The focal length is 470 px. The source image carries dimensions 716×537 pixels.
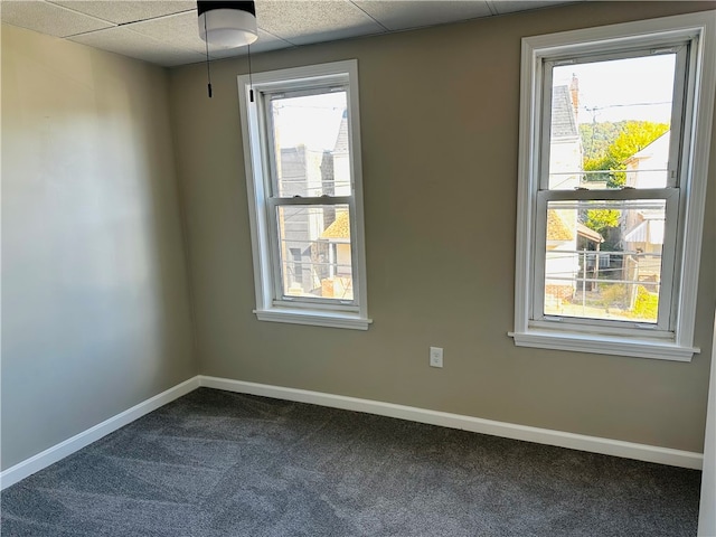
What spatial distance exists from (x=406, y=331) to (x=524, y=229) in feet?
2.98

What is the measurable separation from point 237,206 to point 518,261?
6.02 ft

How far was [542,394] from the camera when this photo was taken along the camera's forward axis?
2.61 metres

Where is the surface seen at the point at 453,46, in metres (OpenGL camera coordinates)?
(0.50, 1.17, -2.48)

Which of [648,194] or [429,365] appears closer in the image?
[648,194]

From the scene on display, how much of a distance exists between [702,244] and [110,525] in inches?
117

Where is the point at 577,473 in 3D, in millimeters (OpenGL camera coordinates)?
(1094, -1022, -2342)

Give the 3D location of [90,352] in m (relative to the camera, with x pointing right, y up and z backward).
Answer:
(-1.58, -0.50, -2.78)

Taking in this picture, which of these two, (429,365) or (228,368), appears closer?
(429,365)

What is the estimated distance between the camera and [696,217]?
7.06 ft

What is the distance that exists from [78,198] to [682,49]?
318 centimetres

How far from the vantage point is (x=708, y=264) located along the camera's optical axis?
2174 mm

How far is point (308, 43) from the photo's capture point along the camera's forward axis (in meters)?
2.74

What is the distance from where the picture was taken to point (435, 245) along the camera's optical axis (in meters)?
2.69

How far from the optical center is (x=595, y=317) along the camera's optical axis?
252 cm

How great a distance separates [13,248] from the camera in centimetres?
235

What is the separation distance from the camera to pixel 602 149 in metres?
2.37

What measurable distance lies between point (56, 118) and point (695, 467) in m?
3.77

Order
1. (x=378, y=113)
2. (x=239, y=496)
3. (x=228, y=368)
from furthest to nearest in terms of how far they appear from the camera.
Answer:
(x=228, y=368), (x=378, y=113), (x=239, y=496)

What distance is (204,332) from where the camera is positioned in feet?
11.5

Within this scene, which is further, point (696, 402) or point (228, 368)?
point (228, 368)

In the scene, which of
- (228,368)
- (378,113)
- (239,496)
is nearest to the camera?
(239,496)

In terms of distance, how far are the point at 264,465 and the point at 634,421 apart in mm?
1948
